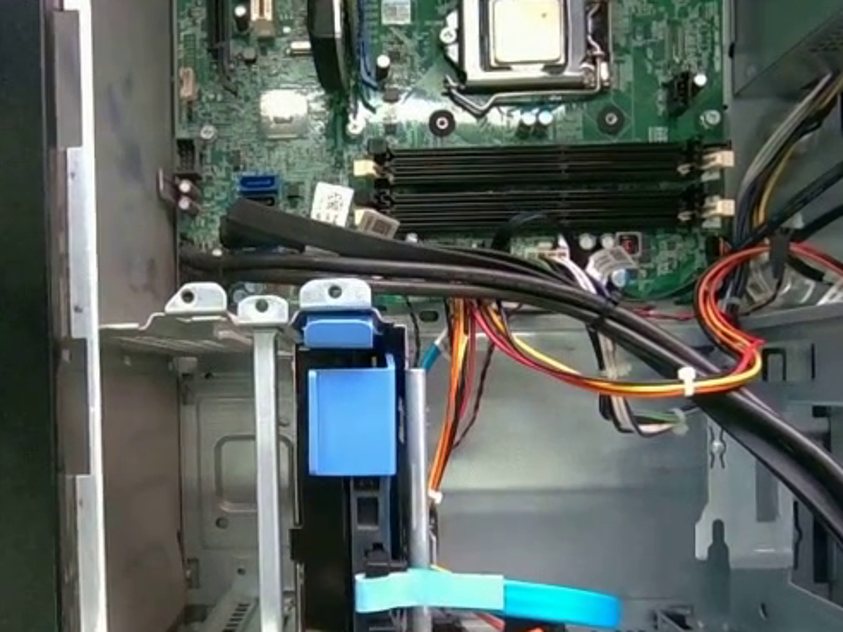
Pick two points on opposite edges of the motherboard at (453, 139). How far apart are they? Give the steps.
Physical size ≈ 24.3 cm
Opposite edges: (179, 139), (725, 139)
Size in the image = 725 - 179 = 546 px
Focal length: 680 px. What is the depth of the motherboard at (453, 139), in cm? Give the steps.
Distance = focal length × physical size / size in the image = 680 × 24.3 / 546 = 30.3 cm
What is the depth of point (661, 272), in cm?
30.0
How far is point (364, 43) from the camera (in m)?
0.298
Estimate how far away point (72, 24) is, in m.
0.155
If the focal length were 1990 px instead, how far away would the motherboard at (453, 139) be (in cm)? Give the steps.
Distance = focal length × physical size / size in the image = 1990 × 24.3 / 546 = 88.6 cm
